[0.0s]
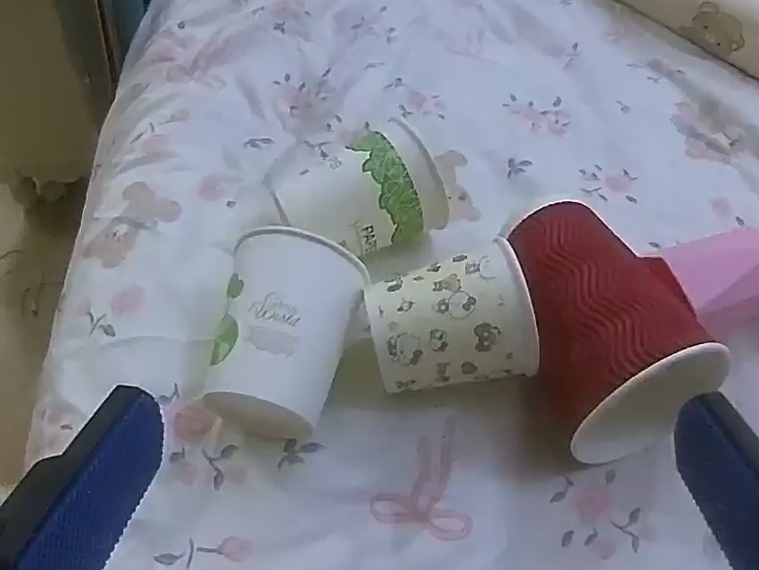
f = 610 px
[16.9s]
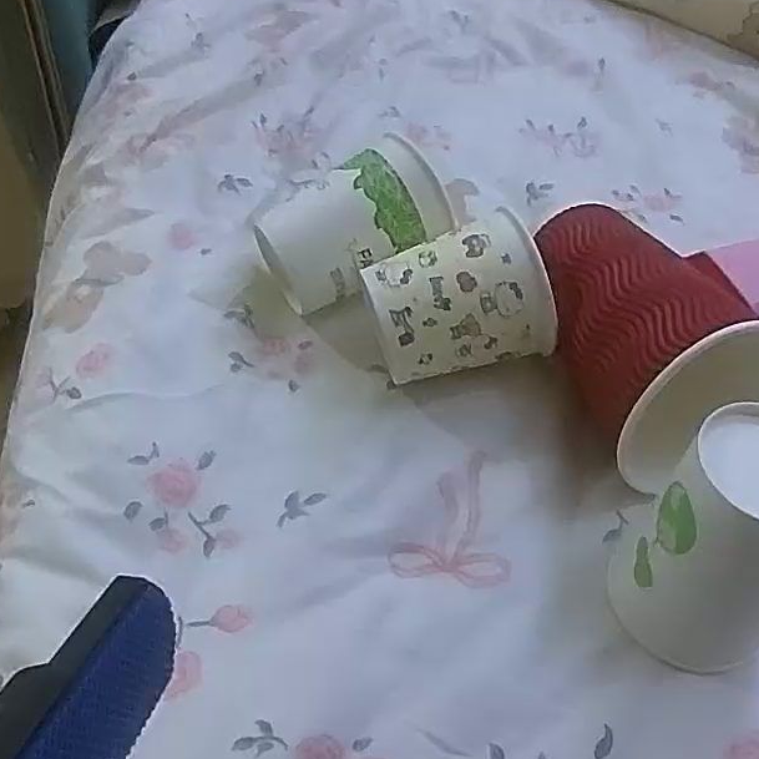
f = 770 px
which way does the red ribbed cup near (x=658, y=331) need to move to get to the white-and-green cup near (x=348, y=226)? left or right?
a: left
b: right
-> a
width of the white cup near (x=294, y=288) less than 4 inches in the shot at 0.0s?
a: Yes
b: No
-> a
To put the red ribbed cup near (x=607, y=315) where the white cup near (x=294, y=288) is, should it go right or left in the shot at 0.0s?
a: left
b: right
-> a
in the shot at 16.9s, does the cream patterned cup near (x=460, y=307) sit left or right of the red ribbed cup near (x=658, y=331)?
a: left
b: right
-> a
